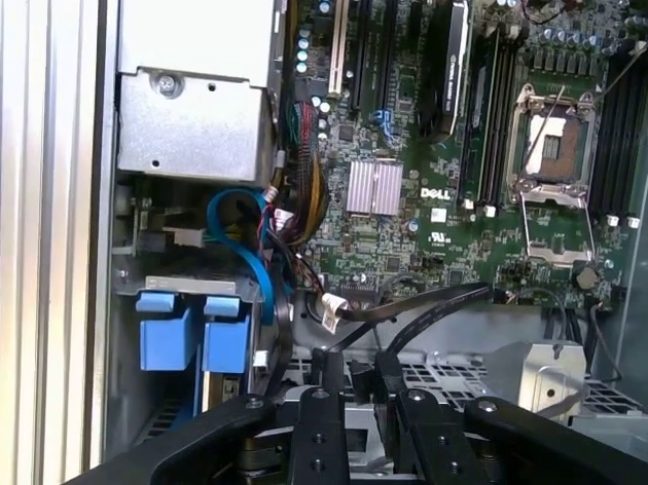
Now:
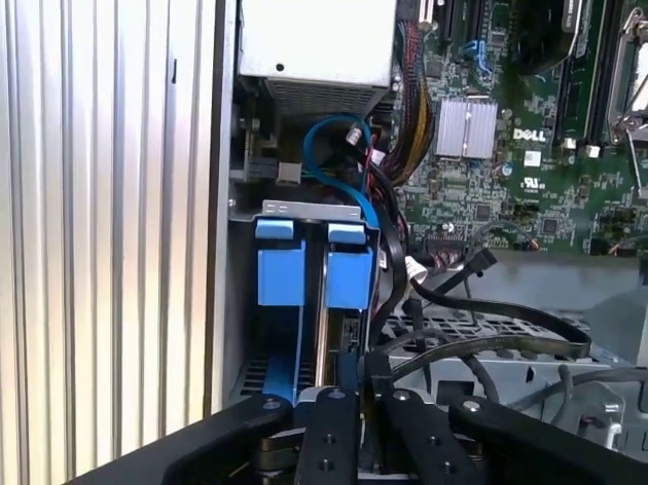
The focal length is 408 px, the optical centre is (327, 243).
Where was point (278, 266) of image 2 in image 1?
[159, 335]
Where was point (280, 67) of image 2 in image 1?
[156, 163]
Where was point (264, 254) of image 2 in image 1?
[146, 324]
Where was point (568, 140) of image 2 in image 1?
[466, 201]
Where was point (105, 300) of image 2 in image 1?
[29, 343]
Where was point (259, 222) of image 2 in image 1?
[143, 295]
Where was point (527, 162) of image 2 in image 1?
[433, 219]
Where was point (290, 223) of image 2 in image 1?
[171, 296]
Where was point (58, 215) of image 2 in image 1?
out of view
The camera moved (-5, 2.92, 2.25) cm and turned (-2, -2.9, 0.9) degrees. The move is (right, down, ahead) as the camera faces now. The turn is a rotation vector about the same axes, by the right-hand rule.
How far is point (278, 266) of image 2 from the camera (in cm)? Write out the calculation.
In image 1: (159, 335)
Lens distortion: small
With the camera's turn undone = (159, 335) rotated by (2, 2.9, -0.9) degrees = (185, 321)
Shift in x = 185 − 278 = -93 px
Pixels from centre = 185 − 327 = -142 px
Depth = (focal length × move right − pixels from centre × move ahead) ÷ shift = (408 × (-5) − (-142) × 2.25) ÷ (-93) = (-2040 − (-319.5)) ÷ (-93) = -1720.5 ÷ (-93) = 18.5 cm
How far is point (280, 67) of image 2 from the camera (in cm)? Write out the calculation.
In image 1: (156, 163)
Lens distortion: small
With the camera's turn undone = (156, 163) rotated by (2, 2.9, -0.9) degrees = (177, 152)
Shift in x = 177 − 280 = -103 px
Pixels from centre = 177 − 327 = -150 px
Depth = (focal length × move right − pixels from centre × move ahead) ÷ shift = (408 × (-5) − (-150) × 2.25) ÷ (-103) = (-2040 − (-337.5)) ÷ (-103) = -1702.5 ÷ (-103) = 16.5 cm
